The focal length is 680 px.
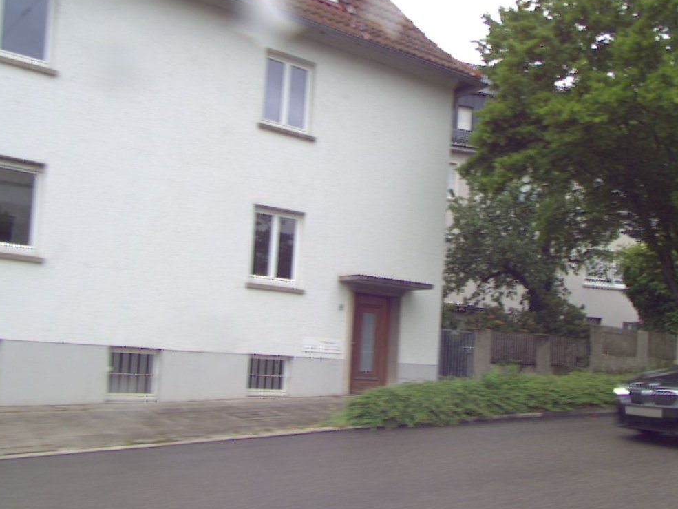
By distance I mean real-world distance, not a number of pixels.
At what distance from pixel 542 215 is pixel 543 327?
4412 mm

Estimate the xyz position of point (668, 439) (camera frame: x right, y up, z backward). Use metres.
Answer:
(4.24, -2.29, -8.72)

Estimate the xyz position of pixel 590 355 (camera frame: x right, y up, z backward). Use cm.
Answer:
(735, -287, -1991)

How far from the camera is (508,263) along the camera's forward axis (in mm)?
21444

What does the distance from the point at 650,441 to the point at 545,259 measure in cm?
1255

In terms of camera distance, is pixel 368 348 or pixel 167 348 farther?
pixel 368 348

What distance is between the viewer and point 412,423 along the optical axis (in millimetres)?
10502

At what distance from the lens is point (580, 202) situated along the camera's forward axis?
59.1ft

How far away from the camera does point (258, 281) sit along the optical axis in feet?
43.3

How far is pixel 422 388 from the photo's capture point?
10993 millimetres

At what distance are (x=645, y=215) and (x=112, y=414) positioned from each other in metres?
11.6

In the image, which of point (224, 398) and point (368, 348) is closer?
point (224, 398)

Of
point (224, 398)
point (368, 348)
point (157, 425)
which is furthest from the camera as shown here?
point (368, 348)

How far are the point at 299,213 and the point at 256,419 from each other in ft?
16.6

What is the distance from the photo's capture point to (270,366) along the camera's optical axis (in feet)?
48.7

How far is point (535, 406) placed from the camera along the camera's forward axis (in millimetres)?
11849

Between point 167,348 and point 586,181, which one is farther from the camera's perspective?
point 586,181

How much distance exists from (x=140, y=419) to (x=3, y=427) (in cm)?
185

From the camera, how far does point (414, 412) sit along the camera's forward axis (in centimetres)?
1059

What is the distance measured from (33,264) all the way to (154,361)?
2665mm

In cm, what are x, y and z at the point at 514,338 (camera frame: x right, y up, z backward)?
(461, -215, -1787)

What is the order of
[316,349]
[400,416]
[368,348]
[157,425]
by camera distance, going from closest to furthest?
[157,425] → [400,416] → [316,349] → [368,348]

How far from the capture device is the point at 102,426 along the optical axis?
9115mm
